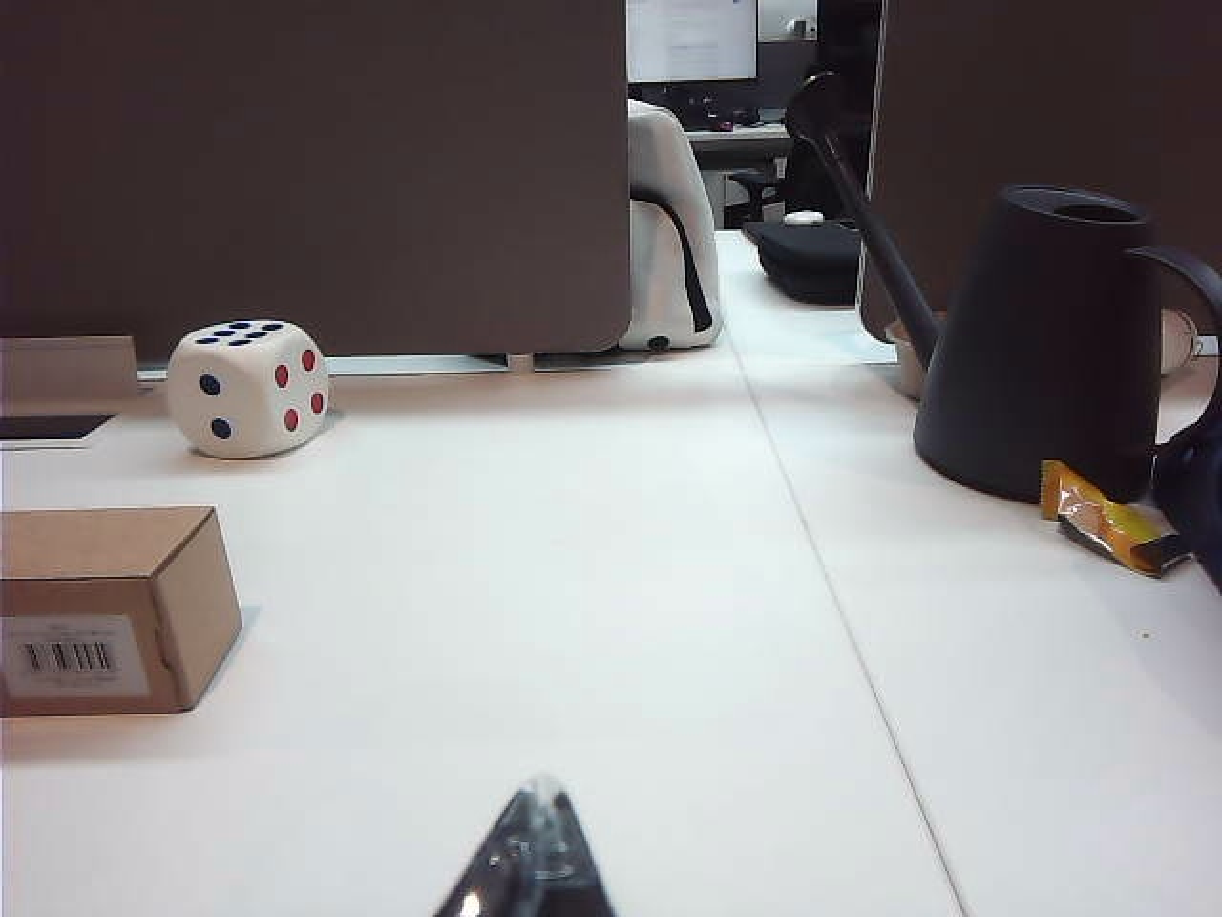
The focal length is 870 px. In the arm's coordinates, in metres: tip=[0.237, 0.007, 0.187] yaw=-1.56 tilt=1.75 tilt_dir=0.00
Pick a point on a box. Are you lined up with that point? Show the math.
Box: pixel (121, 621)
Where the gripper would land, going straight down: below the image
Offset right in the image ≈ -0.202 m
Offset up in the image ≈ 0.225 m
Image right, in the arm's axes = (cos(yaw), sin(yaw)) = (cos(-1.56), sin(-1.56)) = (0.011, -1.000)
Image up, in the arm's axes = (-sin(yaw), cos(yaw)) = (1.000, 0.011)
Move = offset right * image right + offset up * image up = -0.202 * (0.011, -1.000) + 0.225 * (1.000, 0.011) = (0.223, 0.204) m
Target = tip + move = (0.237, 0.007) + (0.223, 0.204) = (0.460, 0.211) m
Length of the move = sqrt(0.223^2 + 0.204^2) = 0.302 m
Lined up (within 0.02 m)? 0.302 >= 0.02, so no
